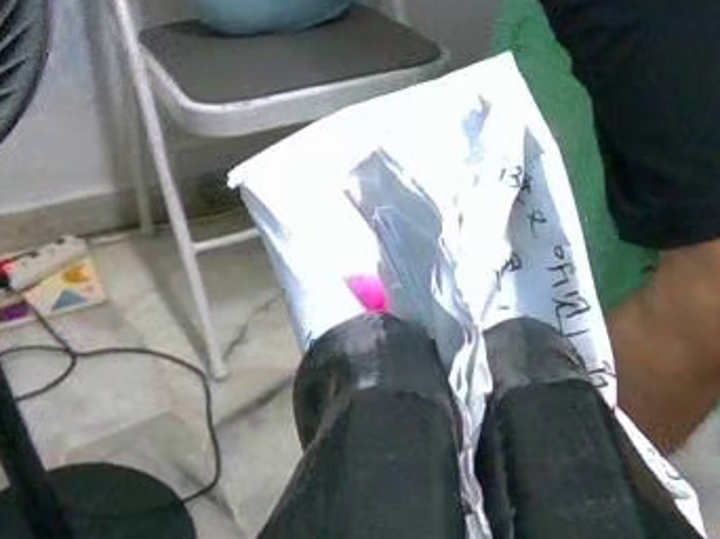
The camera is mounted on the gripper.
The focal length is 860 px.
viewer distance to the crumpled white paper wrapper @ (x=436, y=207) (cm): 9.7
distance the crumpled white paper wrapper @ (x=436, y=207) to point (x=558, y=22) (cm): 69.0
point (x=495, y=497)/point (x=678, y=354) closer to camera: point (x=495, y=497)
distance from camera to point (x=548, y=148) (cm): 10.7
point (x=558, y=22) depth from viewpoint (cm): 73.7
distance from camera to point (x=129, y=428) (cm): 112.1
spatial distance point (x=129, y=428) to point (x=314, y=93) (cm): 49.2
